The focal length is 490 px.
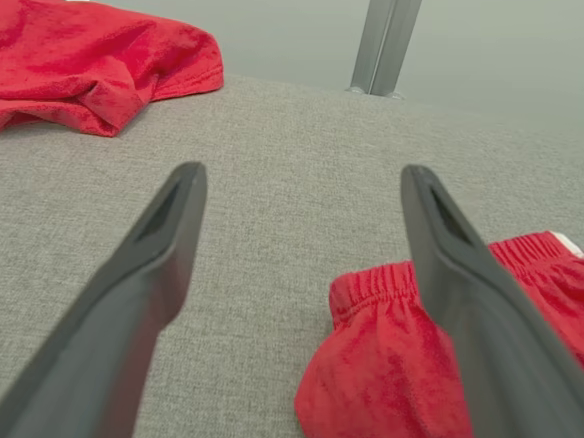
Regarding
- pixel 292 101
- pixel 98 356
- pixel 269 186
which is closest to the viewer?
pixel 98 356

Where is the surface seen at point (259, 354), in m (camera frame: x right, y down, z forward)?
(-0.014, 0.058, 0.221)

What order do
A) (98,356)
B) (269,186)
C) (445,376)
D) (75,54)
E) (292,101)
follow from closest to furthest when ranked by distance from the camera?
(98,356) < (445,376) < (269,186) < (75,54) < (292,101)

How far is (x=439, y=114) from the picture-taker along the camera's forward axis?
435 mm

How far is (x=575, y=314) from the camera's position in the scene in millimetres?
177

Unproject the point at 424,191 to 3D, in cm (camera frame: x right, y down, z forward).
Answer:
(2.6, -0.6, 9.7)

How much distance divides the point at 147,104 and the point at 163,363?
0.733ft

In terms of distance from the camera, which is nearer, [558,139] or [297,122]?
[297,122]

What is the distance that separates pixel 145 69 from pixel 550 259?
30.4cm

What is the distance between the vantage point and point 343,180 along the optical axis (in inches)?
12.70

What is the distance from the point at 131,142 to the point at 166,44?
0.332 ft

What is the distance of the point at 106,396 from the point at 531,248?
0.18m

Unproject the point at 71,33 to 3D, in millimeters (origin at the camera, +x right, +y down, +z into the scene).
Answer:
(-166, -140, 352)

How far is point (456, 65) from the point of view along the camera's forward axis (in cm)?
74.2

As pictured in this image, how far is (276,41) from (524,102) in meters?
0.41

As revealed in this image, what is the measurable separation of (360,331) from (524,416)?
0.12 meters

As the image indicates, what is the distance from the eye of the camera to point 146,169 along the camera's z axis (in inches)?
11.92

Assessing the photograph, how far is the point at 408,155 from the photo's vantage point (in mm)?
361

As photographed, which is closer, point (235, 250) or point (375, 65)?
point (235, 250)

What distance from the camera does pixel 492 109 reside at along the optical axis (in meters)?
0.78

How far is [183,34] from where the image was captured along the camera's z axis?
388mm

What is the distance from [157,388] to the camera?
0.670ft

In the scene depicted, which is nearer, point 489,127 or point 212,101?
point 212,101
